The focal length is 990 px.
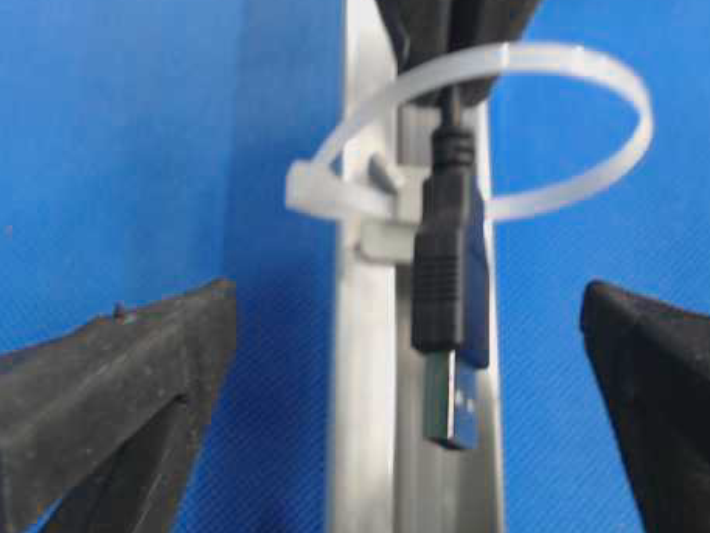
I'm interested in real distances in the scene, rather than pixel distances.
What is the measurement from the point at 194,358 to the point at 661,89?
157 mm

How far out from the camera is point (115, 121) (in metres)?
0.223

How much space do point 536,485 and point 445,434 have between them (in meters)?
0.071

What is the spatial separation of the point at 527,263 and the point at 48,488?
0.475 feet

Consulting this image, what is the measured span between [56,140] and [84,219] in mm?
21

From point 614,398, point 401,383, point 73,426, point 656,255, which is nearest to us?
point 73,426

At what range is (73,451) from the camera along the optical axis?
0.095 metres

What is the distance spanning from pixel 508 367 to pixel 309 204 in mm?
58

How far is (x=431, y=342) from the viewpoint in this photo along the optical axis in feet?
0.446

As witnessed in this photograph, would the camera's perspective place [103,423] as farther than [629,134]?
No

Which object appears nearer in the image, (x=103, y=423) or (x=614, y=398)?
(x=103, y=423)

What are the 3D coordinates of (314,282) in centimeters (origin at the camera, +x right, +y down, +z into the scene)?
(-0.9, 0.3, 21.1)

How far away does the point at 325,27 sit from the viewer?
0.798 ft

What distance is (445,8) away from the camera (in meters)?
0.151

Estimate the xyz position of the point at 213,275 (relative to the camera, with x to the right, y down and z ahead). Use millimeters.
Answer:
(-30, 2, 209)

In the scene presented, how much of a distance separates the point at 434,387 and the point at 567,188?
6.0cm

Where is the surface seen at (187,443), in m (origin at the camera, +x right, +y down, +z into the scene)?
(-0.023, 0.024, 0.136)

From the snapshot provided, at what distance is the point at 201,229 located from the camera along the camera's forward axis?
21.4 cm

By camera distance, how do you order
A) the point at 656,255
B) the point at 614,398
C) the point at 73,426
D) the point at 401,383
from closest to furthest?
the point at 73,426 < the point at 614,398 < the point at 401,383 < the point at 656,255

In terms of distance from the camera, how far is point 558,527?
0.191m

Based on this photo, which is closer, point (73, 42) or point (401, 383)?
point (401, 383)

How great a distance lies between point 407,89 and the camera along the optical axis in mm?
154

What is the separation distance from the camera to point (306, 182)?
177 millimetres
